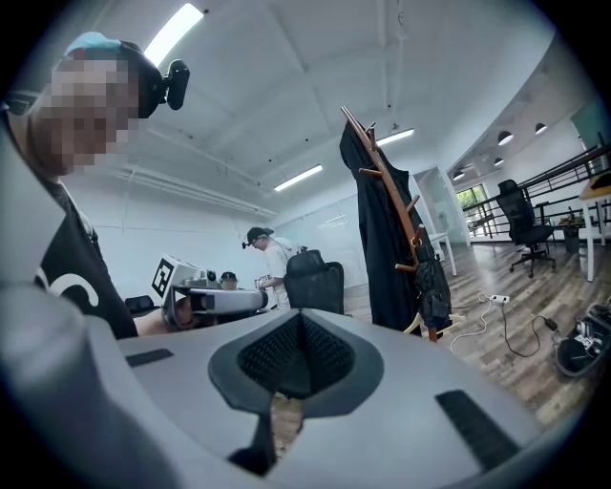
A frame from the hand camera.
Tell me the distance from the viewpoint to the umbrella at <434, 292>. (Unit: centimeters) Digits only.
36
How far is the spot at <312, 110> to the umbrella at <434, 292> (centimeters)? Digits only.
338
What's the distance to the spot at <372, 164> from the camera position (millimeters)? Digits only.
522
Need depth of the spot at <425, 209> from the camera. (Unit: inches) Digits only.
123
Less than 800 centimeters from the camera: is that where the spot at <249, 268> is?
Yep.
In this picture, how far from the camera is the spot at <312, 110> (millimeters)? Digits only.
2283
